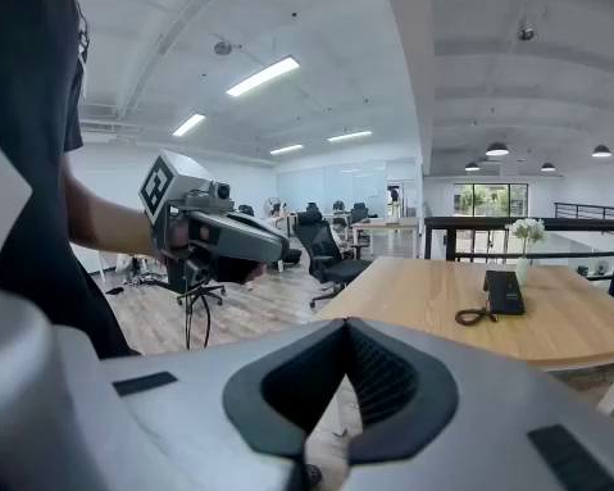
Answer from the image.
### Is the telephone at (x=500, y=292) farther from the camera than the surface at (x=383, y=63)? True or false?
false

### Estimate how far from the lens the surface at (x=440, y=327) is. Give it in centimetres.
About 48.1 centimetres.

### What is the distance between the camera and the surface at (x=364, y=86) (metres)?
That's 3.141 metres.

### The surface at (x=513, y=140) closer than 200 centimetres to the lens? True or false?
false

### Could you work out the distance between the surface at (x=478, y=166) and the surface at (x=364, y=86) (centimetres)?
Somewhere around 467.9 centimetres.

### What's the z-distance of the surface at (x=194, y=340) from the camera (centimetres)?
Depth: 168.6 centimetres.

